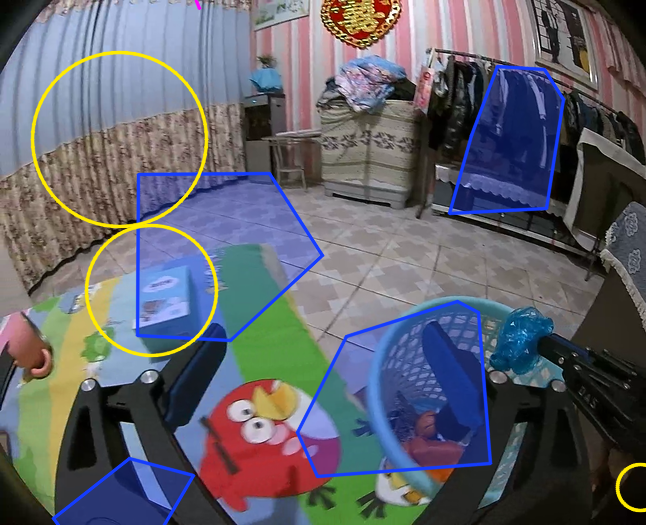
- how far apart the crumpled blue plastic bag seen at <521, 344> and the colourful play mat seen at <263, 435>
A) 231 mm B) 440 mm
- A
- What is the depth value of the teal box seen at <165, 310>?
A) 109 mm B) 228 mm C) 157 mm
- B
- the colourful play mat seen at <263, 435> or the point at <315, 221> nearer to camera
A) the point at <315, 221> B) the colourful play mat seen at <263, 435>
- B
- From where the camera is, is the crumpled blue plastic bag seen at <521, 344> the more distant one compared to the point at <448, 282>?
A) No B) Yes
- A
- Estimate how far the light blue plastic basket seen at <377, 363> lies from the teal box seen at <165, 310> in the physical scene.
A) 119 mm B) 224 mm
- B
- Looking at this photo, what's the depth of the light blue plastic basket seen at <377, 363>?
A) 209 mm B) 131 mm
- A
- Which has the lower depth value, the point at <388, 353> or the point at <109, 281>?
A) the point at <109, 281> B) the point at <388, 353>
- B
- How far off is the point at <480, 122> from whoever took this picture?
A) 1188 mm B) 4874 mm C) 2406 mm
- A
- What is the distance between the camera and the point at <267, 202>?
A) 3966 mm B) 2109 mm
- B
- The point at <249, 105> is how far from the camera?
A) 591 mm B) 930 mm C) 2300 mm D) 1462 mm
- C
